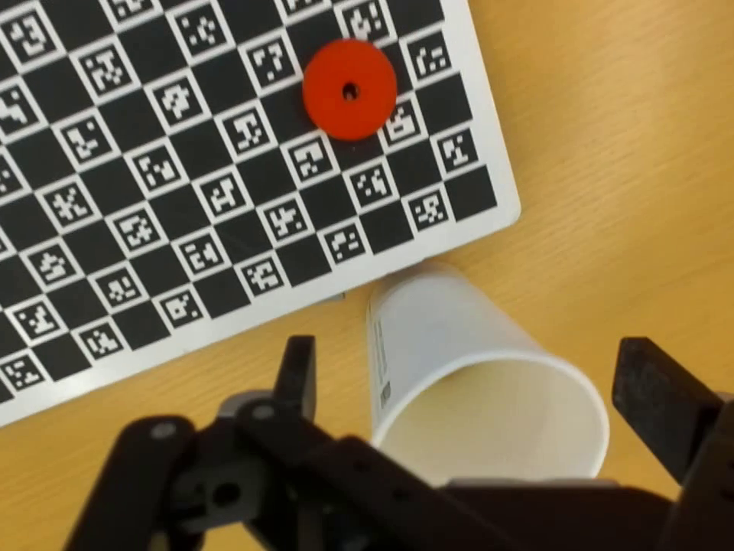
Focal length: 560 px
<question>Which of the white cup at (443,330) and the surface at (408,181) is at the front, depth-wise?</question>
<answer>Should be the white cup at (443,330).</answer>
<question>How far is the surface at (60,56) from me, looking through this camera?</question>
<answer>The depth is 210 millimeters.</answer>
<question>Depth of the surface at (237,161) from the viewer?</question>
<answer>About 231 millimeters from the camera.</answer>
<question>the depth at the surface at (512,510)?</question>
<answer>90 millimeters, roughly.</answer>
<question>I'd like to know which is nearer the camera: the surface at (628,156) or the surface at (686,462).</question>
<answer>The surface at (686,462).</answer>
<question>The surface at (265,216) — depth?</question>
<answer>Its depth is about 240 millimeters.</answer>
